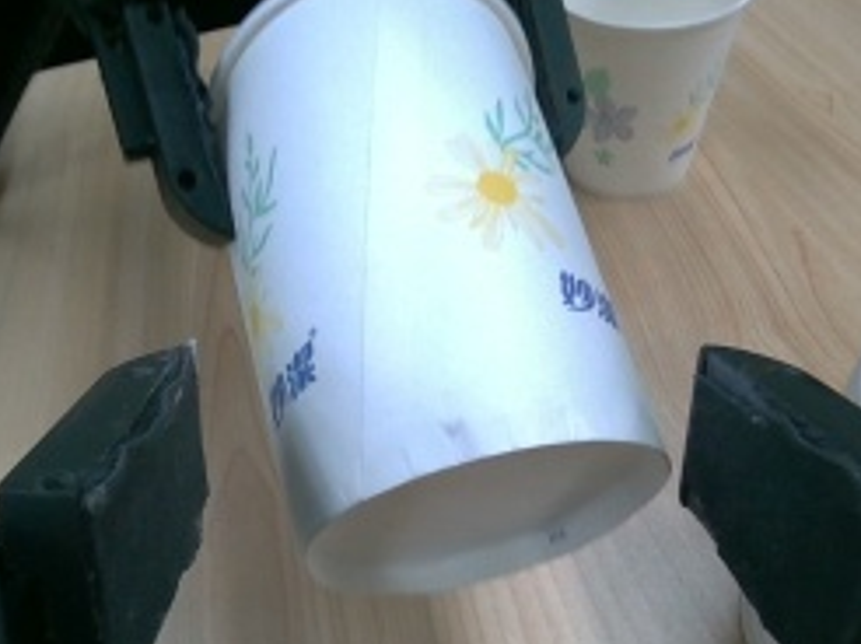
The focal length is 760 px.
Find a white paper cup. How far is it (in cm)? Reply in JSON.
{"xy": [463, 435], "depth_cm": 9.2}
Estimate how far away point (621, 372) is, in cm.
10.5
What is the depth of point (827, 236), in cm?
29.1
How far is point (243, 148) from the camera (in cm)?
12.4
